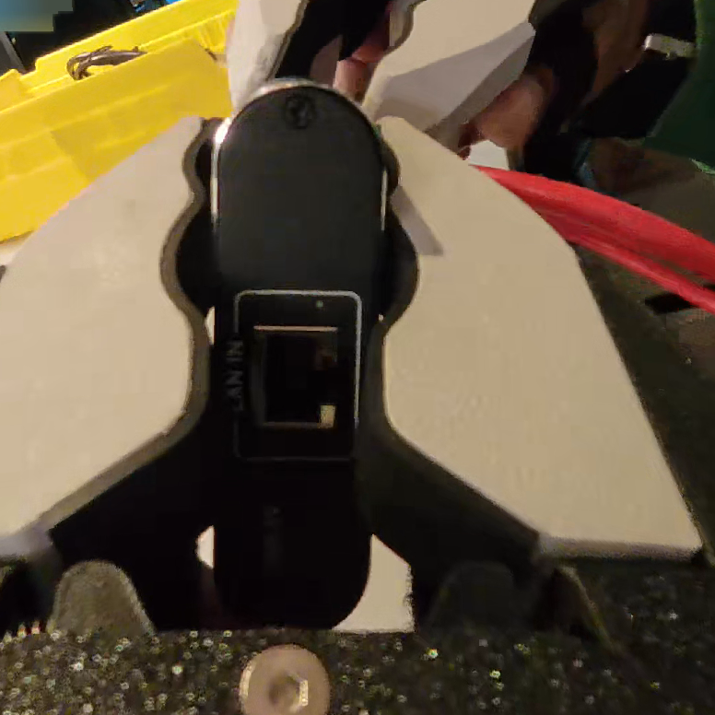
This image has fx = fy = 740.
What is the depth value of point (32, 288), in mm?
The camera sees point (32, 288) at a depth of 86 mm.
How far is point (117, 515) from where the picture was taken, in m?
The distance from the camera to point (117, 515) is 0.070 m.
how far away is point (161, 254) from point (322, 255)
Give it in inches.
The 3D distance between point (322, 255) and point (161, 254) comes to 0.8 in.
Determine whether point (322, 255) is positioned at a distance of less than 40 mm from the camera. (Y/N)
N
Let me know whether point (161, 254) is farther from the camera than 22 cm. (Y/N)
N
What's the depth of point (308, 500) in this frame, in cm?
Along the camera's viewing axis, point (308, 500) is 10.4 cm out.
